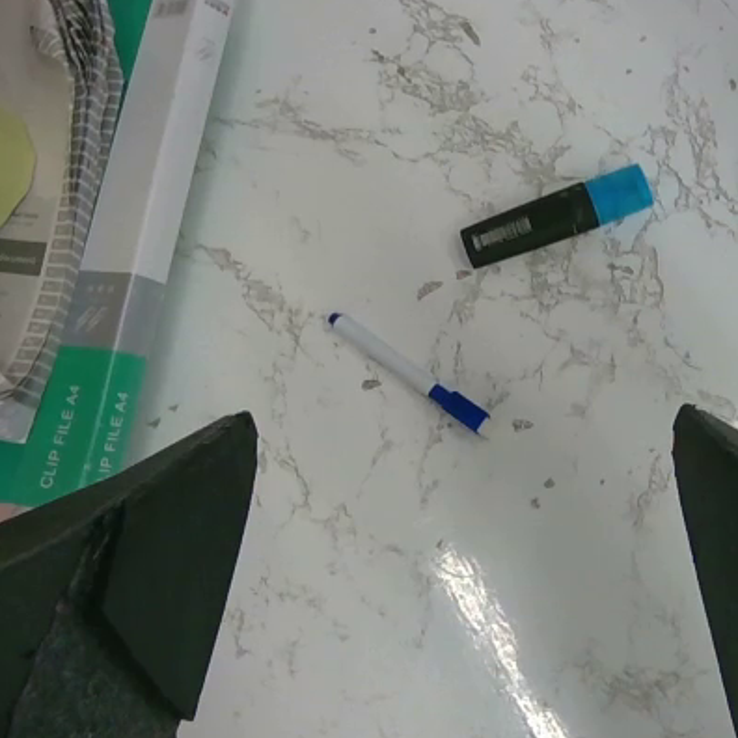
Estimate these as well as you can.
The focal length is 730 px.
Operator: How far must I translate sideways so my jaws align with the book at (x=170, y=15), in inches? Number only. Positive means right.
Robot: -6.8
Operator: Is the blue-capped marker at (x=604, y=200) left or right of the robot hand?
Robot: right
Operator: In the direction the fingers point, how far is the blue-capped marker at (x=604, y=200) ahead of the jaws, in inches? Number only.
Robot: 8.9
